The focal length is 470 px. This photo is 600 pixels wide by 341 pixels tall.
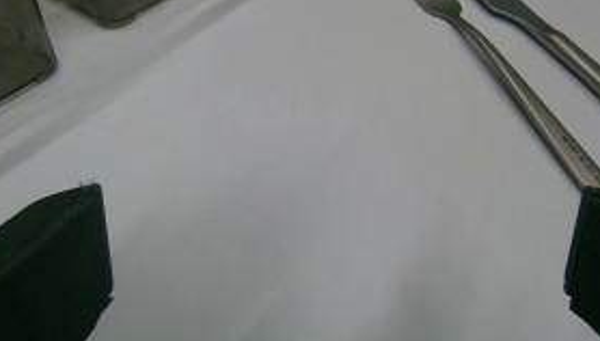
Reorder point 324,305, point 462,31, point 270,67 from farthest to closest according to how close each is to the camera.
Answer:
1. point 462,31
2. point 270,67
3. point 324,305

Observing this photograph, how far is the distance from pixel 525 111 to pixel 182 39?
162mm

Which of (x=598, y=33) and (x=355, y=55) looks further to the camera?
(x=598, y=33)

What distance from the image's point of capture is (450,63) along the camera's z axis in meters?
0.229

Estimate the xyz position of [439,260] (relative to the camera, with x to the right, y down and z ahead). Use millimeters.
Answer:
(47, 31, 160)

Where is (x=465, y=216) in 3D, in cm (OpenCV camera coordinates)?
(6.1, 1.7, 17.2)

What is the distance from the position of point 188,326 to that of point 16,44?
0.129 meters

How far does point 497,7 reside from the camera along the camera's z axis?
0.840ft

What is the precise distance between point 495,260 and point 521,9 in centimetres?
16.0

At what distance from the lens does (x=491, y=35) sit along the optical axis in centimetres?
24.6

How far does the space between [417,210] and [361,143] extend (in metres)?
0.037

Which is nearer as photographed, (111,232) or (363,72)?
(111,232)

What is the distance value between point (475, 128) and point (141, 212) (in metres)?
0.141

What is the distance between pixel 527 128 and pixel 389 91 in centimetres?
6.2

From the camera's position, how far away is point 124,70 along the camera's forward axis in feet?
0.684

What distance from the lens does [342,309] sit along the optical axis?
0.146 m

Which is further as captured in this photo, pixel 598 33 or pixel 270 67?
pixel 598 33

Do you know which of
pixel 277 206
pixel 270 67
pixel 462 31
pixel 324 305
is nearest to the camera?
pixel 324 305

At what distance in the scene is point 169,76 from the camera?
0.208 metres

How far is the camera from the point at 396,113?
204 mm

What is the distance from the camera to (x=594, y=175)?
186 mm

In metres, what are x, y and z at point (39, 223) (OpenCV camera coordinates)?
(-0.040, 0.008, 0.072)

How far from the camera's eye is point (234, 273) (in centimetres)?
15.1
